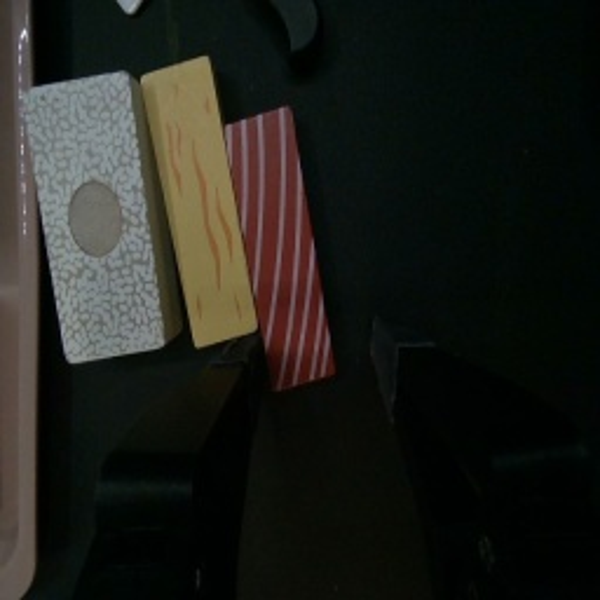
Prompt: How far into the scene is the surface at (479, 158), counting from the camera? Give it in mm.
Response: 123 mm

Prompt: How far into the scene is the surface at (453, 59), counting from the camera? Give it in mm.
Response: 120 mm

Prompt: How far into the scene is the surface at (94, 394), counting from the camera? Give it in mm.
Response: 127 mm

